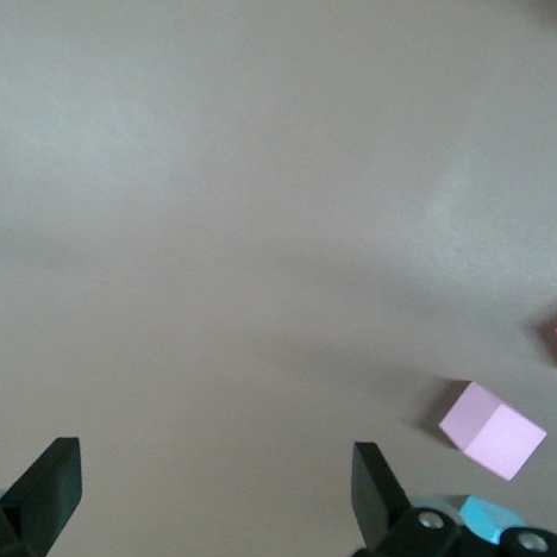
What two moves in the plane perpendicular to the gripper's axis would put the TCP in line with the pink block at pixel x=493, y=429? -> right: 25.3 centimeters, then down: 9.9 centimeters
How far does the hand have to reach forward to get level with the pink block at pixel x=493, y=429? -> 28.0 centimeters
